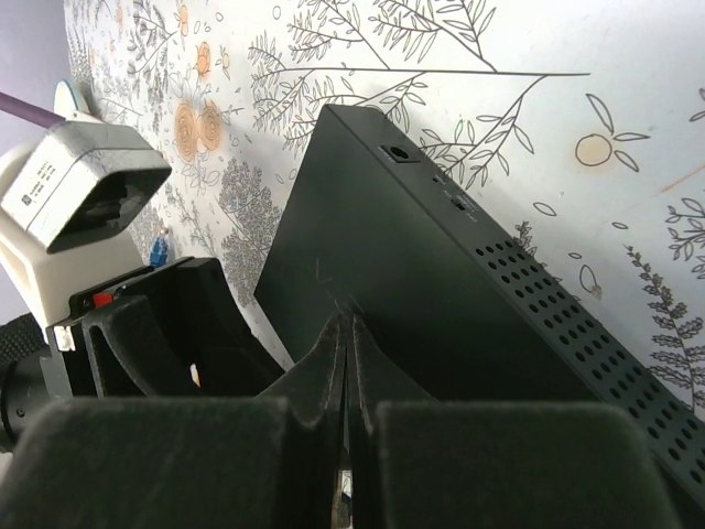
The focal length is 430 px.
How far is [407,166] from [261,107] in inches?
4.66

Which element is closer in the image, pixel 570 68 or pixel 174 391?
pixel 570 68

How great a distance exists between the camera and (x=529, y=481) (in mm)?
30

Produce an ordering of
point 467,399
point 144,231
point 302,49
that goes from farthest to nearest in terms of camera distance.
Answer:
point 144,231 → point 302,49 → point 467,399

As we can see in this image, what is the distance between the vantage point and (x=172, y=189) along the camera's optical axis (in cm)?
33.3

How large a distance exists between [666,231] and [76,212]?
0.173m

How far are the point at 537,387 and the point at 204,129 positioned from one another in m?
0.249

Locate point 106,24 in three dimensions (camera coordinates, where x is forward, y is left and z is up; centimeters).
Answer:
(39.3, 22.7, 22.5)

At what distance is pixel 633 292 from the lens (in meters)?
0.106

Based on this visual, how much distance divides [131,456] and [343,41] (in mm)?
170

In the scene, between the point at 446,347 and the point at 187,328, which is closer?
the point at 446,347

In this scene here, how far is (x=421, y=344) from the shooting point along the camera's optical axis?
0.418ft

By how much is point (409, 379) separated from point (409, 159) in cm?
7.4

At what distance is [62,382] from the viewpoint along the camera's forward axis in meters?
0.149

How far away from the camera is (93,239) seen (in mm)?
170

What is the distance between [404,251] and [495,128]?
45 millimetres

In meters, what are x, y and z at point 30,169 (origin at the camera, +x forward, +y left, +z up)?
(0.144, 0.108, 0.034)

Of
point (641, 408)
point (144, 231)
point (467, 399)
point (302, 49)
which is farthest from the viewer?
point (144, 231)

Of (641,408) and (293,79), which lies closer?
(641,408)

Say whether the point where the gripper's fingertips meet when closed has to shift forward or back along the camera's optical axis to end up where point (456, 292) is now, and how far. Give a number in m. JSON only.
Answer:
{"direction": "back", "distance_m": 0.035}

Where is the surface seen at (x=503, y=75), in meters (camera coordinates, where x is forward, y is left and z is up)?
(0.121, -0.043, 0.055)

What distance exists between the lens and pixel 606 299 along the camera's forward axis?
11.2cm

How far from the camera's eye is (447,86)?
136 mm

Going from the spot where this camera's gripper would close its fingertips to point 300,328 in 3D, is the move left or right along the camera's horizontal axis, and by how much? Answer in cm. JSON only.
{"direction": "left", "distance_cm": 2.1}

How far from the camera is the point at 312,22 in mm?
179

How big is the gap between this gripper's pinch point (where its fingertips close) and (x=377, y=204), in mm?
44

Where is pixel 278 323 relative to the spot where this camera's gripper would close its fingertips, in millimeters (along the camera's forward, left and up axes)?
(44, 32, -5)
